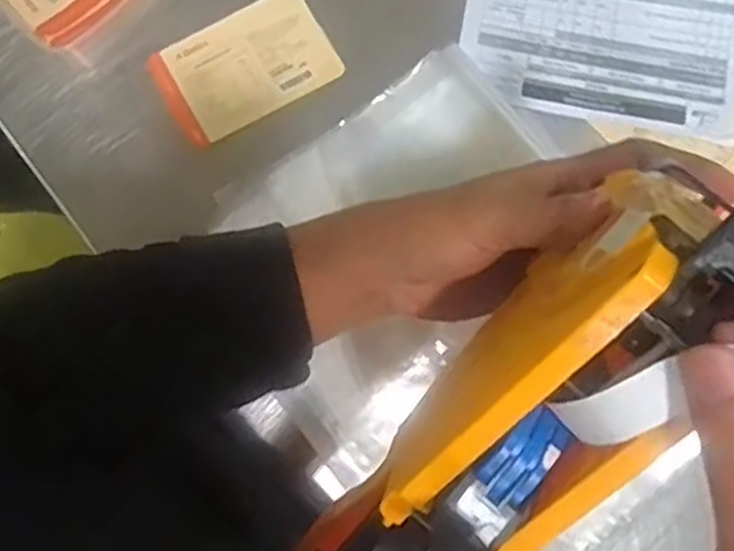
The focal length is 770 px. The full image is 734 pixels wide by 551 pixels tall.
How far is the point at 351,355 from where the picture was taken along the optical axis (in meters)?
0.53

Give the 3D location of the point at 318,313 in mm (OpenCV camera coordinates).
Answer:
(-24, 17, 364)

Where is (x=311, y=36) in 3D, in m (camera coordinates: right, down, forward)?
(-0.043, -0.183, 0.575)

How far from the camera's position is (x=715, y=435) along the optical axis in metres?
0.21

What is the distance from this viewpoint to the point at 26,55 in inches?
22.13

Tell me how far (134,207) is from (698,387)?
435 mm

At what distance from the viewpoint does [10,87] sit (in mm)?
556

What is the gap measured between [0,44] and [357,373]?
36.7cm

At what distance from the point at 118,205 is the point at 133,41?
0.12m

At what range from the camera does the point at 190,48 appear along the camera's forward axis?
1.852 ft

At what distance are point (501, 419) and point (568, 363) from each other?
29mm

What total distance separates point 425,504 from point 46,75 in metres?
0.45

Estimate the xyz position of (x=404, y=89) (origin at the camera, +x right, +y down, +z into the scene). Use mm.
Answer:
(26, -136, 557)

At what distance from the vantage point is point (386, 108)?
0.56 metres

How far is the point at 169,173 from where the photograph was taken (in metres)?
0.55

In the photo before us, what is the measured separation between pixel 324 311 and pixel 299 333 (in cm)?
1.6

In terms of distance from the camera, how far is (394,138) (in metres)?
0.55

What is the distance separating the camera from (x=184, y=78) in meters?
0.56
